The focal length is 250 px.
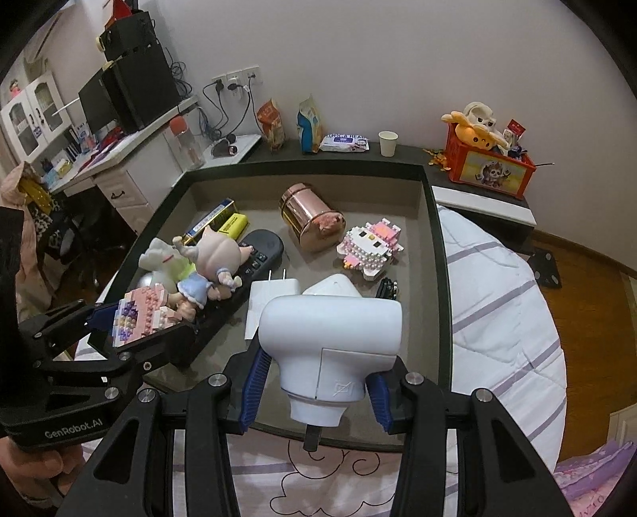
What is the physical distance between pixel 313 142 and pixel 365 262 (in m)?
0.85

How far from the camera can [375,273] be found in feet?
0.63

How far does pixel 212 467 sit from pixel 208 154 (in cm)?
122.5

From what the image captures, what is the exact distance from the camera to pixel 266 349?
93mm

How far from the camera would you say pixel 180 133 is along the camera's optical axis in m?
0.78

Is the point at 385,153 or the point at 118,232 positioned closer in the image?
the point at 385,153

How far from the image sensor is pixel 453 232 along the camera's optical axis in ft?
0.75

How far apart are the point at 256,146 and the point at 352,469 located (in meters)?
1.18

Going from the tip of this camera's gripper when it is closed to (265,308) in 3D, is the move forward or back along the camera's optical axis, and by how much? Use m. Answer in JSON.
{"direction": "back", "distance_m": 0.032}

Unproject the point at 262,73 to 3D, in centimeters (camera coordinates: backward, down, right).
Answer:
(-76.4, -83.6, -21.7)

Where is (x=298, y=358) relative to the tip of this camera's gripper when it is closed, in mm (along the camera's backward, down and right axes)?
(41, -4, -7)

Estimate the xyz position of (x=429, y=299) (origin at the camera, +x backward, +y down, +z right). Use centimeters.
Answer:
(-16.5, 2.0, 8.4)

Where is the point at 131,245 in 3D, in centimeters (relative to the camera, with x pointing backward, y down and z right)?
(-142.8, -19.5, -133.7)

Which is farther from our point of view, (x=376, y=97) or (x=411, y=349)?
(x=376, y=97)

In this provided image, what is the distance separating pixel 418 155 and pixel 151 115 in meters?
1.14

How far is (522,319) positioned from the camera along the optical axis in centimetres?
16.1

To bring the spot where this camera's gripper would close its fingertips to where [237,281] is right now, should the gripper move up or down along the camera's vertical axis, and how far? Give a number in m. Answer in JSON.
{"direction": "up", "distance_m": 0.030}

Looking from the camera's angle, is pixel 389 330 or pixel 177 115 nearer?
pixel 389 330

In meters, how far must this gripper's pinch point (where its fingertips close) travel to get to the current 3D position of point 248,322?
0.07

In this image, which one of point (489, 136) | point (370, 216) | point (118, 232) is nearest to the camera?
point (370, 216)

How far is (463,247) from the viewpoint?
0.701 ft

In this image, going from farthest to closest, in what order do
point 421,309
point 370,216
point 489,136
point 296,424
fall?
point 489,136, point 370,216, point 421,309, point 296,424

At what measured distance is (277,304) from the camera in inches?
3.72

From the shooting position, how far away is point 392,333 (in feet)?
0.26

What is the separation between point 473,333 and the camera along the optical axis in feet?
0.55

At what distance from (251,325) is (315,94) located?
3.309 ft

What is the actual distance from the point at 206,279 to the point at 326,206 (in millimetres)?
117
